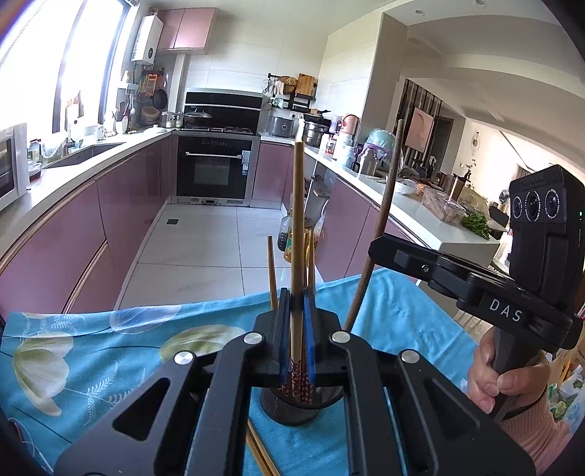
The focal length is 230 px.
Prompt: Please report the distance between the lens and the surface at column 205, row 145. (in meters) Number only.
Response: 1.972

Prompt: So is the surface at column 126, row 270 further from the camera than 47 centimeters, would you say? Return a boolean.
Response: True

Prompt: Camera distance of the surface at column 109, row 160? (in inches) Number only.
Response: 29.9

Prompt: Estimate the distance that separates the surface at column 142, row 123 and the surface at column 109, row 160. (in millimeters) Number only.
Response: 1610

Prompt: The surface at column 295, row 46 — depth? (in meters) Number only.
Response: 2.032

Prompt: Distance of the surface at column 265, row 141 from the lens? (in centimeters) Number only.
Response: 210.2

